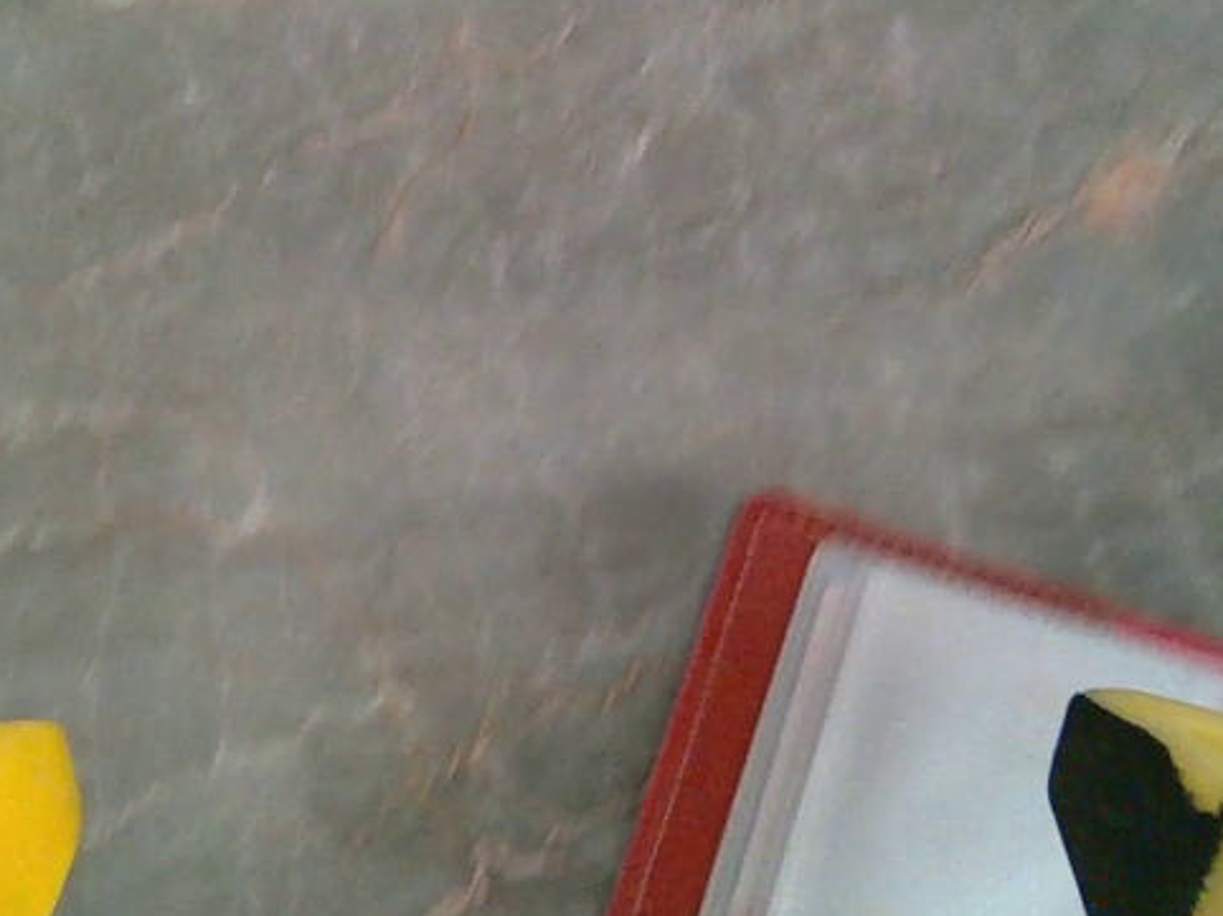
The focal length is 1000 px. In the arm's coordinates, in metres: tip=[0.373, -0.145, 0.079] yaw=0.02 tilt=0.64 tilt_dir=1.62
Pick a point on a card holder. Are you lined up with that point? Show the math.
Card holder: pixel (701, 782)
Where the gripper would land if it went straight down: (575, 668)
Gap right in the picture ≈ 0.020 m
Gap up in the picture ≈ -0.017 m
Picture right, in the arm's axes = (cos(yaw), sin(yaw)) = (cos(0.02), sin(0.02)) = (1.000, 0.020)
Picture up, in the arm's axes = (-sin(yaw), cos(yaw)) = (-0.020, 1.000)
Move = gap right * picture right + gap up * picture up = 0.020 * (1.000, 0.020) + (-0.017) * (-0.020, 1.000) = (0.020, -0.017) m
Target = tip + move = (0.373, -0.145) + (0.020, -0.017) = (0.393, -0.162) m
Distance to move = sqrt(0.020^2 + (-0.017)^2) = 0.026 m
Lined up (within 0.02 m)? 0.026 >= 0.02, so no
